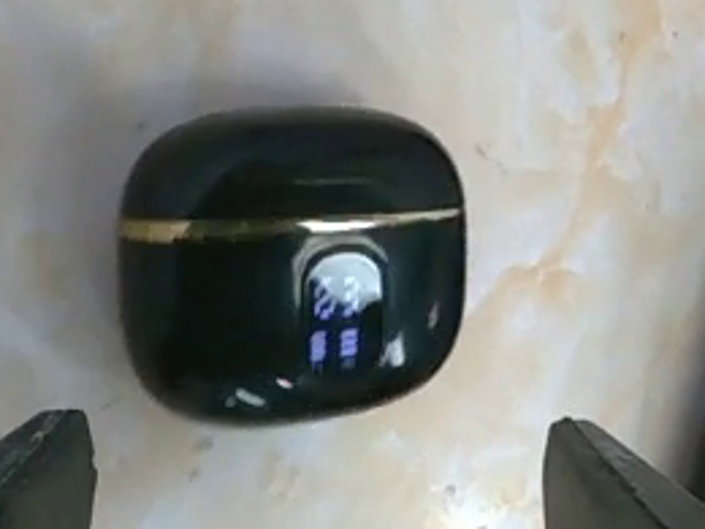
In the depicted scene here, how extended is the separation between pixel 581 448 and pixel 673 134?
11.4 cm

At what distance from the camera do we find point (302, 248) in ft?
0.517

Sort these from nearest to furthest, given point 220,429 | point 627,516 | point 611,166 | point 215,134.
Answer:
point 627,516 < point 215,134 < point 220,429 < point 611,166

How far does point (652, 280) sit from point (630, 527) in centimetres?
13.0

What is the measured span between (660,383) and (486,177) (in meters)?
0.063

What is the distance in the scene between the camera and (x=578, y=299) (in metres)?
0.220

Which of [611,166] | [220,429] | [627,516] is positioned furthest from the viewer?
[611,166]

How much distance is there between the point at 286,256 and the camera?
6.17 inches

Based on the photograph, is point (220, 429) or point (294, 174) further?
point (220, 429)

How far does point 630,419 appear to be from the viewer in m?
0.232

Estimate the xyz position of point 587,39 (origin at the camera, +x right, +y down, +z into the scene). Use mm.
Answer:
(42, -40, 213)

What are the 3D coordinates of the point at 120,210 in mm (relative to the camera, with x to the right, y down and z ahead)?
(-32, -7, 160)

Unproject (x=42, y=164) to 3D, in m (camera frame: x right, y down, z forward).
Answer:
(-0.043, -0.014, 0.160)

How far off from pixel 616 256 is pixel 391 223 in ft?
0.244

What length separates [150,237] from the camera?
0.154 meters

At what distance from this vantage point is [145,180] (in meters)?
0.156

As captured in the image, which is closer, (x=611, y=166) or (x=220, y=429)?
(x=220, y=429)

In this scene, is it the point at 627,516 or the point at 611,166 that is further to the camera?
the point at 611,166

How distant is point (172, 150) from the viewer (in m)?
0.155

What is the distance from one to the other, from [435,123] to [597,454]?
0.083m

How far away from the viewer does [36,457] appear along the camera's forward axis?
0.122 m

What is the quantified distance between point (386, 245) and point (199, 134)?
0.030m

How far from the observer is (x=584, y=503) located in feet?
0.409
